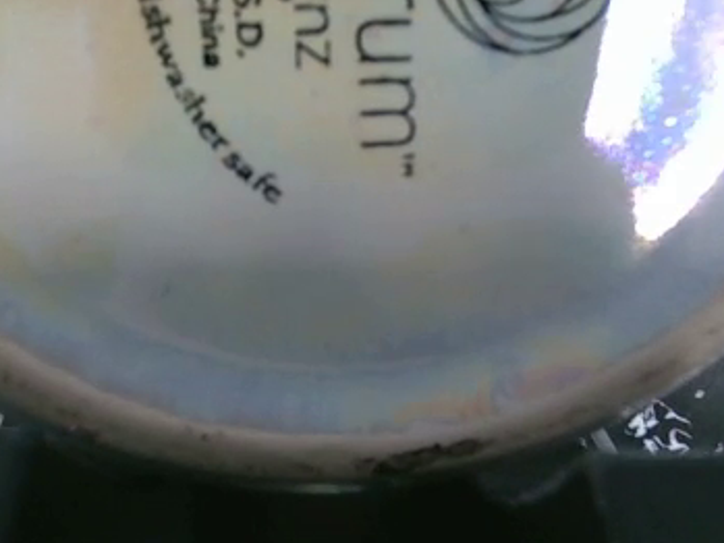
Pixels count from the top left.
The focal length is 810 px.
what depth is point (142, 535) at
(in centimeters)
5 cm

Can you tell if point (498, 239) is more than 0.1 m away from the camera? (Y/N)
N

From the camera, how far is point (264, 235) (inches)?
2 in

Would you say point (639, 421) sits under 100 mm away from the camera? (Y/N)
N

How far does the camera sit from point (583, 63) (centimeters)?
5 cm

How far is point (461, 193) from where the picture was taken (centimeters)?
5 cm

